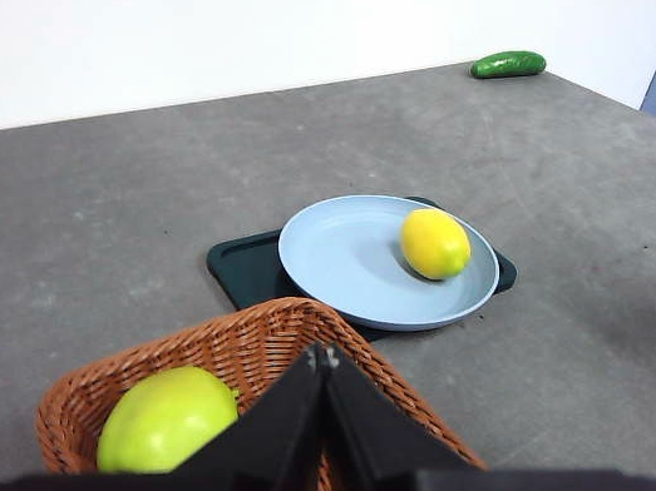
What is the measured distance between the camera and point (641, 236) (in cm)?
64.3

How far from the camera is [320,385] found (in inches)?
4.40

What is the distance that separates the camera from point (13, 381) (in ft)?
1.308

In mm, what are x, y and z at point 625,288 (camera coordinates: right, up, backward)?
(290, -42, -561)

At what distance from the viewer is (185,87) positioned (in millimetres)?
778

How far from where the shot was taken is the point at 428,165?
2.381 ft

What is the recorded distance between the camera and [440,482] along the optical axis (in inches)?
2.20

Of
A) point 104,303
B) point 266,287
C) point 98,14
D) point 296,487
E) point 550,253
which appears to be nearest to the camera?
point 296,487

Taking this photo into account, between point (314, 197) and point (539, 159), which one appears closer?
point (314, 197)

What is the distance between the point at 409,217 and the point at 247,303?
0.562 feet

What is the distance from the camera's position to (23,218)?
0.546 metres

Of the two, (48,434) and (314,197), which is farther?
(314,197)

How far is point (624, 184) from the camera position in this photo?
738 millimetres

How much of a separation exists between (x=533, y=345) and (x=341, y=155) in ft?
1.138

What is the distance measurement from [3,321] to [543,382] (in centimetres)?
42.4

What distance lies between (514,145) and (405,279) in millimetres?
371

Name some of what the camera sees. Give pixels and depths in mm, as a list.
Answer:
- green cucumber (508, 65): 992 mm
- basket (227, 347): 382 mm
- plate (339, 248): 555 mm

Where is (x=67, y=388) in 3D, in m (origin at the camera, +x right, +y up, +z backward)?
(-0.148, -0.082, -0.324)
